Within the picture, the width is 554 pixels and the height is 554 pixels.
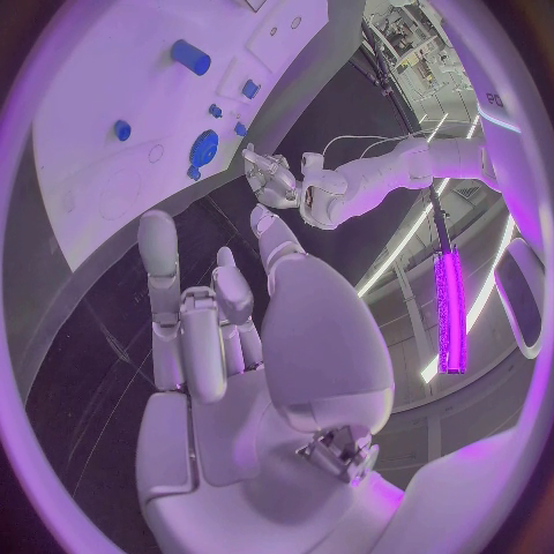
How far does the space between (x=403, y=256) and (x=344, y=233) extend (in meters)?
2.806

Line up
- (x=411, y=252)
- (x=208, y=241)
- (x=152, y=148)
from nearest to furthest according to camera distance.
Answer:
1. (x=152, y=148)
2. (x=208, y=241)
3. (x=411, y=252)

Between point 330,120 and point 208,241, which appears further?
point 208,241

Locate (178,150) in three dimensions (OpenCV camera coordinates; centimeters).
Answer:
(-14.1, -15.2, 18.1)

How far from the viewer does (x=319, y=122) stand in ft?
1.843

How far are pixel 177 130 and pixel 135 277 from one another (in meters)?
0.650

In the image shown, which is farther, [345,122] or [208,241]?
[208,241]

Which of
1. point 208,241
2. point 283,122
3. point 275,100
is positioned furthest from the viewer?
point 208,241

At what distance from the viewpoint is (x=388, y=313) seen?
2.388 meters

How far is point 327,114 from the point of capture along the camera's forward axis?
0.533 meters

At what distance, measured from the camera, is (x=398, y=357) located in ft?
6.689

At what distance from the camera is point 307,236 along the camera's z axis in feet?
3.446

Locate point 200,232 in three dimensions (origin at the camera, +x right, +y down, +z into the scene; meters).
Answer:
(-0.391, -0.191, 0.784)

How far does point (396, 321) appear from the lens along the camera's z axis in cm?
224.7

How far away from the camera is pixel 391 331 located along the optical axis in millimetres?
2308

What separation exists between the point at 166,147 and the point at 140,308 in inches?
25.31

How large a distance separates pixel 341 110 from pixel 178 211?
73.9 centimetres

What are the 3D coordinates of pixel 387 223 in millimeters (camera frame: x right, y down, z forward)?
(951, -351, 1055)

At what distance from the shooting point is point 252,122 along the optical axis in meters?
0.308

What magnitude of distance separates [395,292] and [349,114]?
296.1 cm

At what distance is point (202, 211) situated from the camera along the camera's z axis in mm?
803

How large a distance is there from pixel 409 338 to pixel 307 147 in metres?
2.960

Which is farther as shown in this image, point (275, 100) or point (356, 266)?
point (356, 266)
